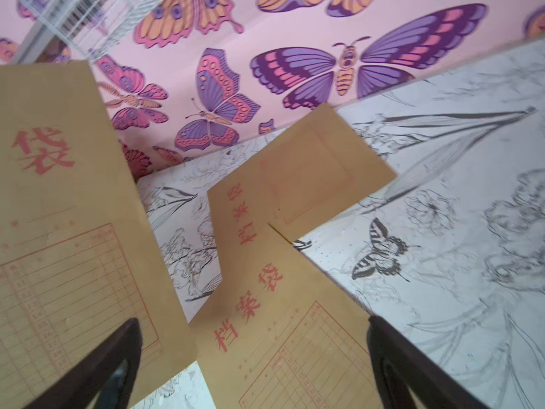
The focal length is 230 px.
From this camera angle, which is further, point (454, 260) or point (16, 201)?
point (454, 260)

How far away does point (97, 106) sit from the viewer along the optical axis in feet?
0.73

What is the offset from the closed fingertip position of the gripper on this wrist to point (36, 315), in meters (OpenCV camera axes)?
(-0.196, 0.040, 0.087)

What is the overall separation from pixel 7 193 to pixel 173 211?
0.44 metres

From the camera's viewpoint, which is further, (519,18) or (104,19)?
(104,19)

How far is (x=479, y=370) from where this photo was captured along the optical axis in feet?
0.81

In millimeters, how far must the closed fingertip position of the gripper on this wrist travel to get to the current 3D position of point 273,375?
283

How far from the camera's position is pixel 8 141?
0.592 ft

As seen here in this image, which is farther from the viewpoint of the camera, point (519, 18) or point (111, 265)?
point (519, 18)

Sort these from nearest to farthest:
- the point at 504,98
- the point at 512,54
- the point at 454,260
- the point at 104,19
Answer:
the point at 454,260 < the point at 504,98 < the point at 512,54 < the point at 104,19

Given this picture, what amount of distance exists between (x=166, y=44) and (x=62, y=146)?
0.34 metres

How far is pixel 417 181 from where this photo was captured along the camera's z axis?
14.04 inches

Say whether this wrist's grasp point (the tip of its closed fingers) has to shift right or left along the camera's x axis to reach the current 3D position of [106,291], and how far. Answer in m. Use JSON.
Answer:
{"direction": "left", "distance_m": 0.158}

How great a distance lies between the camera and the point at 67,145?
0.674 ft

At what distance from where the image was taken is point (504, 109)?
34.8 centimetres

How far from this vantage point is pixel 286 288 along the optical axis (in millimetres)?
370

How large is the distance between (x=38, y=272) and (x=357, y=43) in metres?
0.54

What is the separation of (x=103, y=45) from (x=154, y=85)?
0.375ft

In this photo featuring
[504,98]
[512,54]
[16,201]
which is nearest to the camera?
[16,201]

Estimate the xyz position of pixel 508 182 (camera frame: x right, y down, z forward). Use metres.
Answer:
(0.287, -0.025, 0.308)

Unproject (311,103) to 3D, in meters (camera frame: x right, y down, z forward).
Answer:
(0.085, -0.213, 0.523)

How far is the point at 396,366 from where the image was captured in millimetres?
82

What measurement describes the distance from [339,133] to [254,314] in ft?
1.13

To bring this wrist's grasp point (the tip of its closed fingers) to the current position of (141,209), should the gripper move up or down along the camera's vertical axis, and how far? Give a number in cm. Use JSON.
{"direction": "up", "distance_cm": 4.4}

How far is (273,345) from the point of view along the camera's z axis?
33.9cm

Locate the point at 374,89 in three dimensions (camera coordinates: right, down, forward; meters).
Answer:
(0.205, -0.220, 0.486)

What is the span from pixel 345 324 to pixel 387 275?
82 mm
